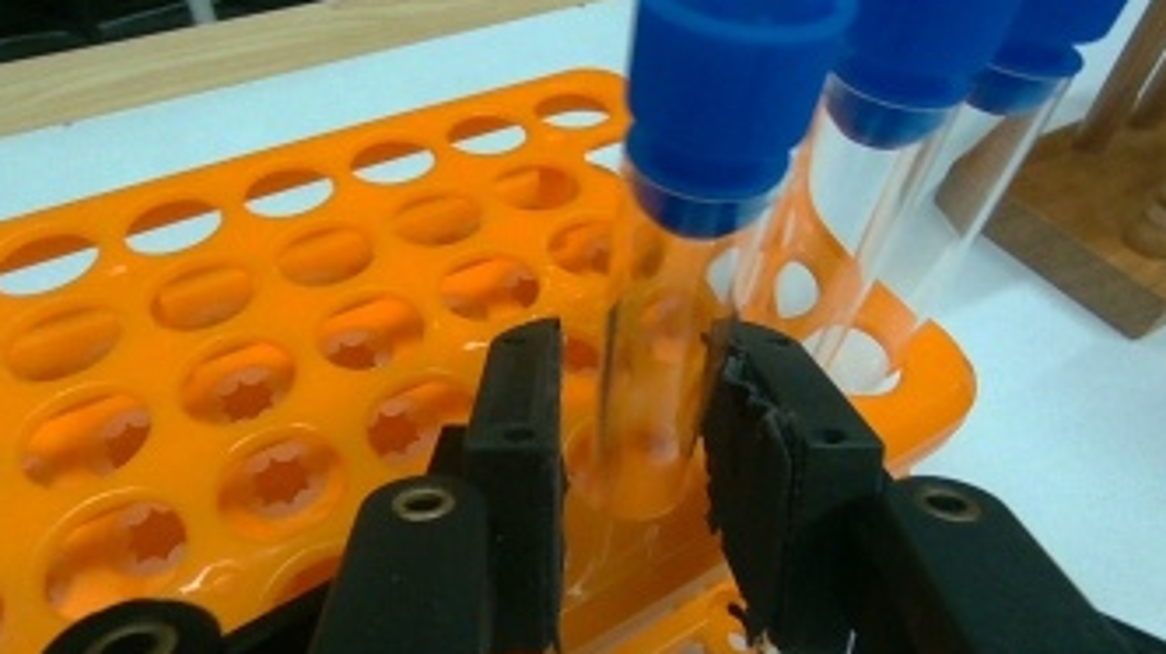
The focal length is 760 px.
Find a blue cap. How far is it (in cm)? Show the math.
Location: (698, 124)
Opposite edges: (628, 84), (817, 97)
Apparent size = √((817 − 628)² + (97 − 84)²) = 189 px
Real size ≈ 1.2 cm
Distance from the camera = focal length × real size ÷ apparent size = 760 × 1.2 ÷ 189 = 4.8 cm
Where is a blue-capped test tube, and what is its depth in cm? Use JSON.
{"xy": [740, 43], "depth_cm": 4.6}
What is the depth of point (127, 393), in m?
0.12
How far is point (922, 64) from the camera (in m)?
0.07
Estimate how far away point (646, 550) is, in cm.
9.7
